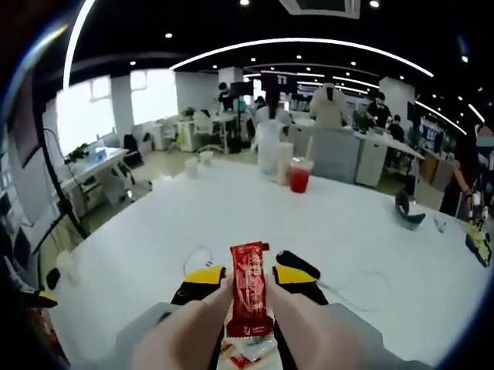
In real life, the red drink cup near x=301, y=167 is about 133 mm long.
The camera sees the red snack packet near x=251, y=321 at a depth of 92 mm.
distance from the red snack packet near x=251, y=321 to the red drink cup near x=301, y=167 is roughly 555 mm
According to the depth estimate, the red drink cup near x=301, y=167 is 580 mm from the camera.
